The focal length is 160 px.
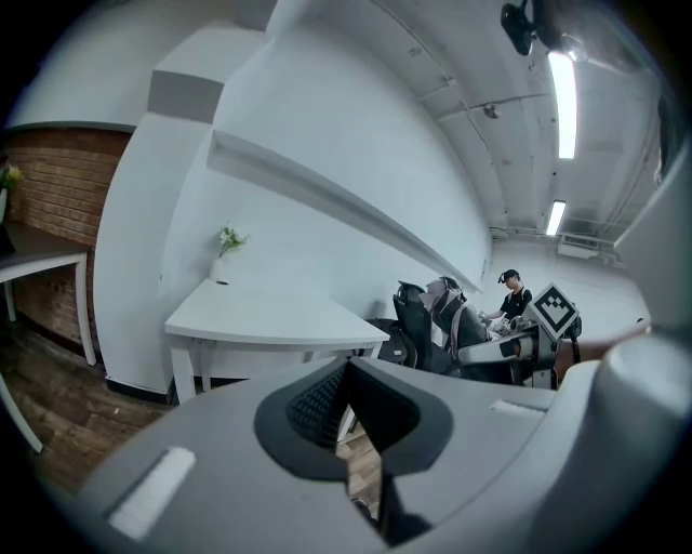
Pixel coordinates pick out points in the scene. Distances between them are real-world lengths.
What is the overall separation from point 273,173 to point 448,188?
1.902 metres

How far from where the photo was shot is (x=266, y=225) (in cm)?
85.9

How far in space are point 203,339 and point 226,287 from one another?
1.453 ft

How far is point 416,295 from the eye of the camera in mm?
1134

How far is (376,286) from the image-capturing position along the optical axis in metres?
1.413

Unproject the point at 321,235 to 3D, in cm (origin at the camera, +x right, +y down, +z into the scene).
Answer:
(-15.8, -26.8, 105.4)

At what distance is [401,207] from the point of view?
120.7cm

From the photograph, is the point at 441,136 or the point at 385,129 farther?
the point at 441,136

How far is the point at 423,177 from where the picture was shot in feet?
4.397

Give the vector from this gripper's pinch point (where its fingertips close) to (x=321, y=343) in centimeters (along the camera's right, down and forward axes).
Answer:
(-9.3, 18.8, 44.4)

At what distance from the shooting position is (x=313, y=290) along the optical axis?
3.586 feet

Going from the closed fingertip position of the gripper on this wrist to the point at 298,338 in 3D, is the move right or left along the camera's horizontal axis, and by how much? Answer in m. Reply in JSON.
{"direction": "left", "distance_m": 0.160}

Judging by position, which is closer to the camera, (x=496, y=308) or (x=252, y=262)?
(x=252, y=262)

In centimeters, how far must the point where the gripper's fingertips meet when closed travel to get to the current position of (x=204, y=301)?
63.6

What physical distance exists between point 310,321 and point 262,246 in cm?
53.3

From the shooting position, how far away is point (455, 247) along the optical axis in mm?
1903

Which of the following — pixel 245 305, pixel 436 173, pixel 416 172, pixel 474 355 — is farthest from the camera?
pixel 436 173

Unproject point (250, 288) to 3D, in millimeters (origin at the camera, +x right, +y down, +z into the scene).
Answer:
(-527, 69, 827)

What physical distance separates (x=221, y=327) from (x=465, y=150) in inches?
120.18

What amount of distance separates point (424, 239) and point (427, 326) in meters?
0.805

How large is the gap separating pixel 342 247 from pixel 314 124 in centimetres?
80.6

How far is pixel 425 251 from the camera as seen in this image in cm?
174.0

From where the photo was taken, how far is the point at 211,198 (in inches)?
26.21

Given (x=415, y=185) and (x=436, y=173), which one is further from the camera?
(x=436, y=173)

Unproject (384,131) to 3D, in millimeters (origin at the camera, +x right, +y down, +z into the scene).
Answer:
(304, -1135, 1016)

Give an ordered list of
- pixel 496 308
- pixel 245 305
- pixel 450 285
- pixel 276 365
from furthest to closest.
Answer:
pixel 496 308, pixel 276 365, pixel 245 305, pixel 450 285

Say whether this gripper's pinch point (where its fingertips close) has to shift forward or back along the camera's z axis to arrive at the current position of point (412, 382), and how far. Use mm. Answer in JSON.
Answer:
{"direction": "back", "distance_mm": 40}
